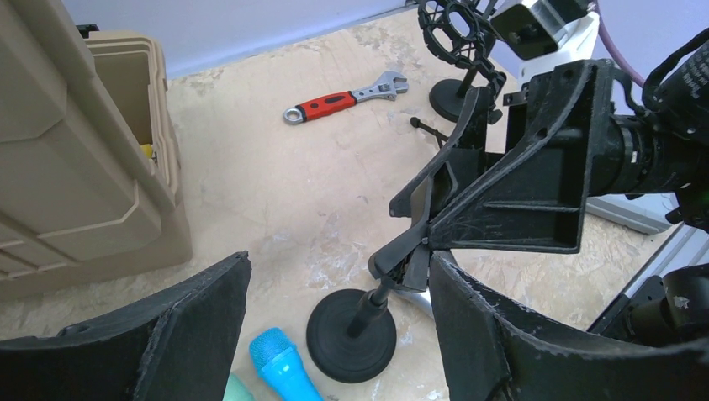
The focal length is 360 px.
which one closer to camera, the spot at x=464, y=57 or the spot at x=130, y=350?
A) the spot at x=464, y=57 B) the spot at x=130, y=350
B
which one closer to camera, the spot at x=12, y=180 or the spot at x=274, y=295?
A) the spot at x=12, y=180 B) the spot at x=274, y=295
A
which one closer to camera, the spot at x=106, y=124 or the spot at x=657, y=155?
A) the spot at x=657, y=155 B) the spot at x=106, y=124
B
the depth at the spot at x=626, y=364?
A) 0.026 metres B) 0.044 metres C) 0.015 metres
B
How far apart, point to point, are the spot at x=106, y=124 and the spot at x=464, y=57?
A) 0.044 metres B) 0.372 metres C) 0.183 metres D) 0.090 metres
B
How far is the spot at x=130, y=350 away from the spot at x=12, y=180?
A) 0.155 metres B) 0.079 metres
A
